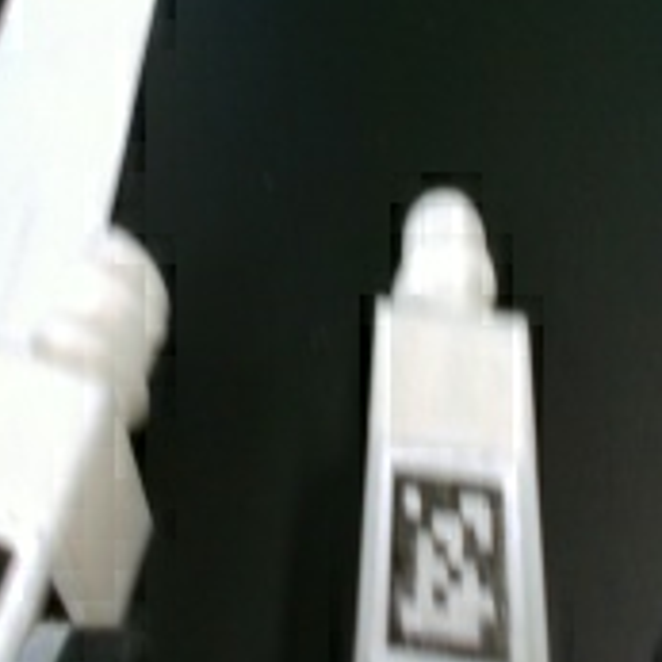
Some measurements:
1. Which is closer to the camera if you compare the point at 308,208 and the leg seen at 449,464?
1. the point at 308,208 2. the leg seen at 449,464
2
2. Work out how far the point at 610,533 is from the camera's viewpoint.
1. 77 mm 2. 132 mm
2
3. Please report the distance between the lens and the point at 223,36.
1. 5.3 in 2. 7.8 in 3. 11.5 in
2
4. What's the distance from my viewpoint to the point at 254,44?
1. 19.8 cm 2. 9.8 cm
1
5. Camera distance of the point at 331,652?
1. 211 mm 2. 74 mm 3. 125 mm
3
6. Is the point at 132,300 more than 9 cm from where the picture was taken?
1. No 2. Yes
2
